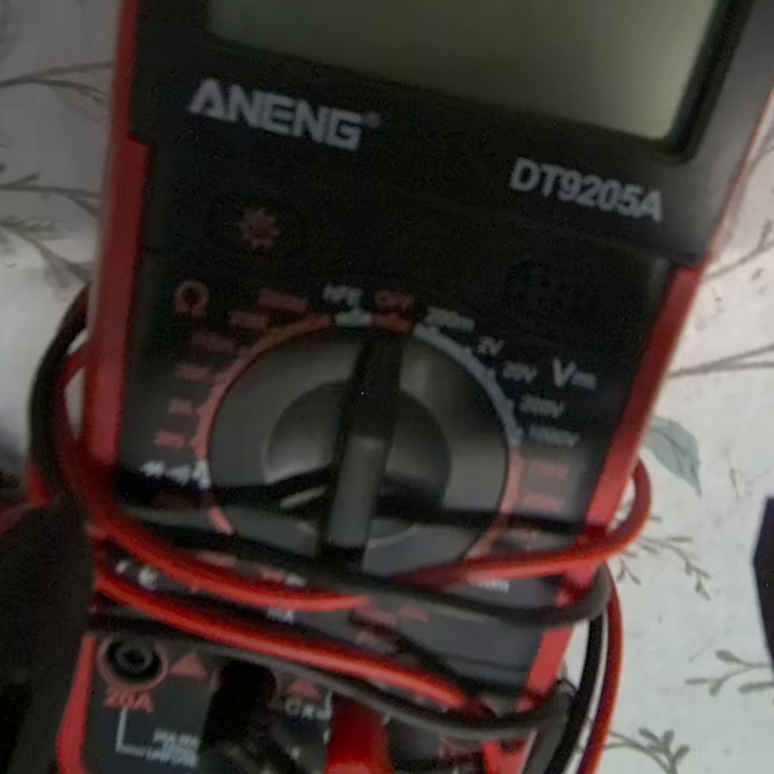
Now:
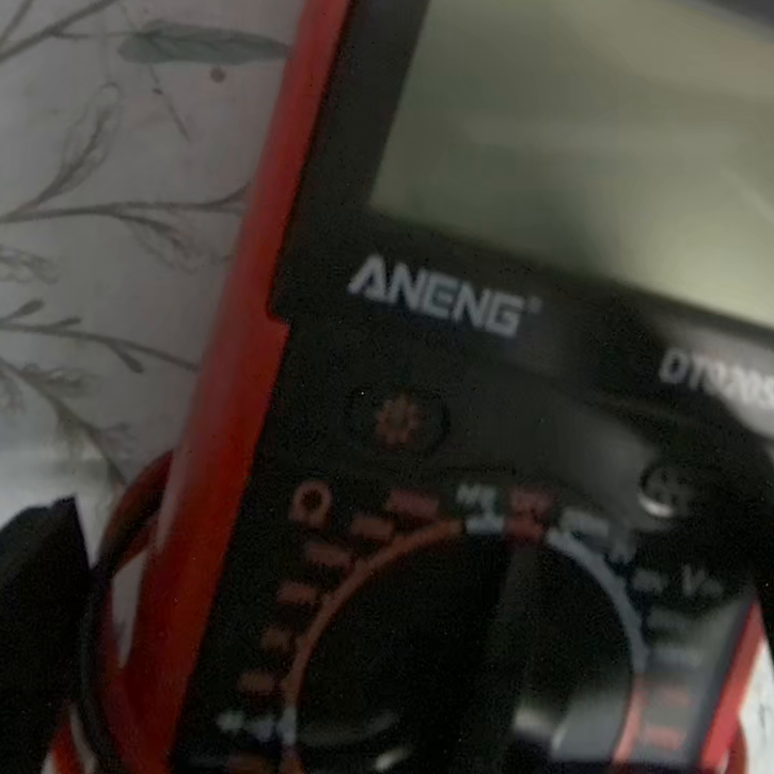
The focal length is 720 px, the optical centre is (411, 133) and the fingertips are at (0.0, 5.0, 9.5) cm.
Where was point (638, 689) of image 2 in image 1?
[516, 461]
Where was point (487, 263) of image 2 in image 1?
[322, 82]
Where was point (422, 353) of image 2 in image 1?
[271, 167]
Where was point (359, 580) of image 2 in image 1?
[244, 363]
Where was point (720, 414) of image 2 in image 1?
[578, 221]
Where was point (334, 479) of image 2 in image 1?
[209, 279]
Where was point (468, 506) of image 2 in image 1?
[335, 303]
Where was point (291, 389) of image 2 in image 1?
[158, 202]
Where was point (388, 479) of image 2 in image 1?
[258, 280]
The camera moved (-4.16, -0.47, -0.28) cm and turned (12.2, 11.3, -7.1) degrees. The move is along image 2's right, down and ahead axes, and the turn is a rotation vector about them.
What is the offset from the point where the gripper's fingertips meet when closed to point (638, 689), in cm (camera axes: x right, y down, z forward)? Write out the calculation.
Match in image 1: (516, 461)
Lens distortion: small
Corrected for the turn = (516, 461) rotated by (-12.2, -11.3, 7.1) degrees = (320, 671)
Parallax in x = 320 − 638 = -318 px
Pixels from centre = 320 − 411 = -91 px
Depth = (focal length × move right − pixels from centre × move ahead) ÷ parallax = (720 × (-4.16) − (-91) × (-0.28)) ÷ (-318) = (-2995.2 − 25.48) ÷ (-318) = -3020.68 ÷ (-318) = 9.5 cm
Right of the camera ≈ 3.0 cm
Down from the camera ≈ 6.9 cm
From the fingertips = (right, down, depth) − fingertips = (3.0, 6.9, 9.5) − (0.0, 5.0, 9.5) = (3.0, 1.9, 0.0) cm
Between the fingers? maybe
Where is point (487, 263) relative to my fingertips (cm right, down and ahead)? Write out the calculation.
Match in image 1: (322, 82)
Lens distortion: small
Corrected for the turn = (322, 82) rotated by (-12.2, -11.3, 7.1) degrees = (169, 217)
Parallax in x = 169 − 487 = -318 px
Pixels from centre = 169 − 411 = -242 px
Depth = (focal length × move right − pixels from centre × move ahead) ÷ parallax = (720 × (-4.16) − (-242) × (-0.28)) ÷ (-318) = (-2995.2 − 67.76) ÷ (-318) = -3062.96 ÷ (-318) = 9.6 cm
Right of the camera = (x − centre x) × depth ÷ focal length = (487 − 411) × 9.6 ÷ 720 = 1.0 cm
Down from the camera = (y − centre y) × depth ÷ focal length = (263 − 133) × 9.6 ÷ 720 = 1.7 cm
From the fingertips = (right, down, depth) − fingertips = (1.0, 1.7, 9.6) − (0.0, 5.0, 9.5) = (1.0, -3.3, 0.1) cm
Between the fingers? no
